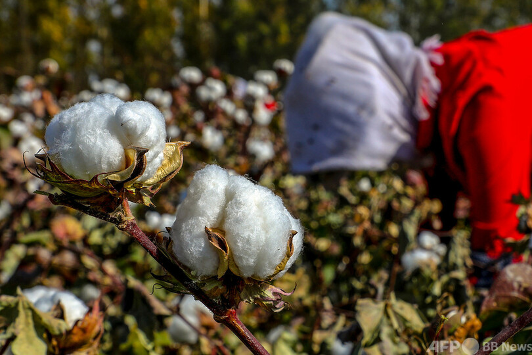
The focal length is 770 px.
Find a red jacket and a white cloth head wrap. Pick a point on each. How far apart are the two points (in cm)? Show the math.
Red jacket: at (487, 127), depth ≈ 121.5 cm
White cloth head wrap: at (356, 96), depth ≈ 133.3 cm
Offset across the image ≈ 20.4 cm
Depth offset = 133.3 − 121.5 = 11.8 cm
Straight-line distance = √(offset across the image² + depth offset²) = √(20.4² + 11.8²) = 23.6 cm
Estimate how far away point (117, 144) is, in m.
0.487
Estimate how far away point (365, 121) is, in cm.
133.5
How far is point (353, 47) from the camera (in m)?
1.372
